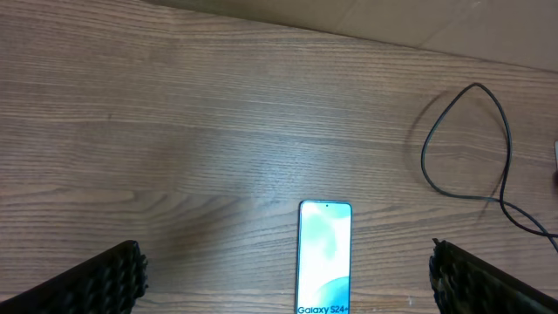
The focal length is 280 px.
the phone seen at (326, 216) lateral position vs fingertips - 0.065 m right
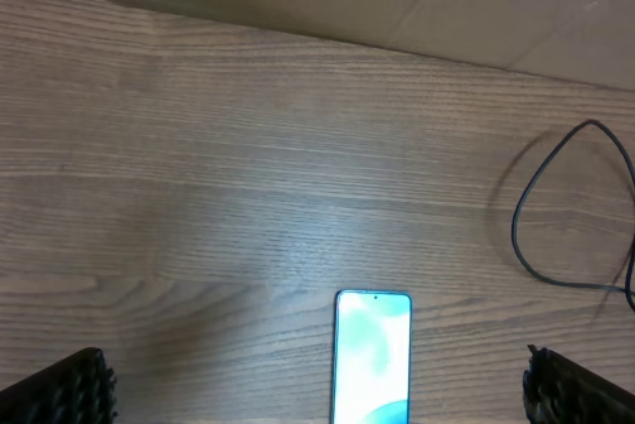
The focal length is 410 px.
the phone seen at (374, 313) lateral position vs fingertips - 0.065 m right
